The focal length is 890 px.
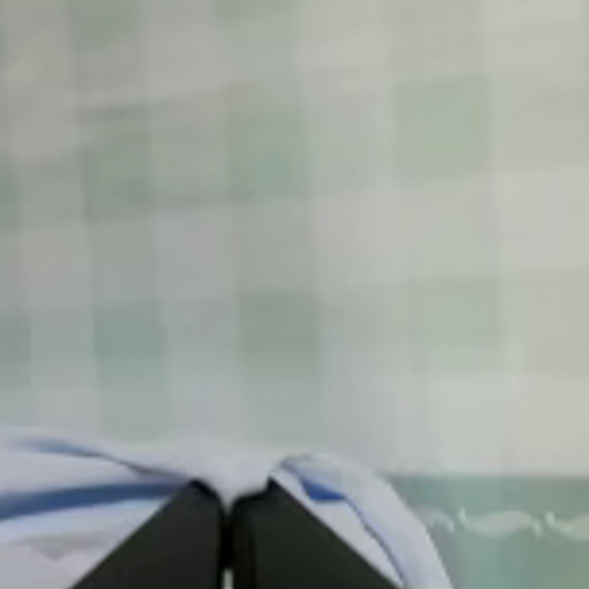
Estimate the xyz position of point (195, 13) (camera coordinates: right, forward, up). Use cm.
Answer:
(-4.7, 42.0, 13.2)

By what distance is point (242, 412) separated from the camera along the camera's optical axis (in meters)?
0.419

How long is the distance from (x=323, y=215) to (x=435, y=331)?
7.3 cm

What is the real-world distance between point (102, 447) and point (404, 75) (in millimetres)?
229

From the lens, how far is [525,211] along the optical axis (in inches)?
15.05

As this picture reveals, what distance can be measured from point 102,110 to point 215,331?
12.4 centimetres

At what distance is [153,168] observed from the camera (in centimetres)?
43.0

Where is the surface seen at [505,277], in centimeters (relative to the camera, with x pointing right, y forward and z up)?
(8.9, 38.5, 0.7)

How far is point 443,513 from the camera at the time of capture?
0.390 m

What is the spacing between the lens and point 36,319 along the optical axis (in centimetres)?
45.0

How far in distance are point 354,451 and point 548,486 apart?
8.3 cm

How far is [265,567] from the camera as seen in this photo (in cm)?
14.5

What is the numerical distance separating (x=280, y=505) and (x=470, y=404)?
0.775ft

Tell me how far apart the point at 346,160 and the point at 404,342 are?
0.281 feet

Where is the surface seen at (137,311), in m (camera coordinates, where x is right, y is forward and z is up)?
(-0.077, 0.434, -0.009)

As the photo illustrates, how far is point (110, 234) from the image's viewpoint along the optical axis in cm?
43.7

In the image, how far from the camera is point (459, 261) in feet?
1.281

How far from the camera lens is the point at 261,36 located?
1.351 feet
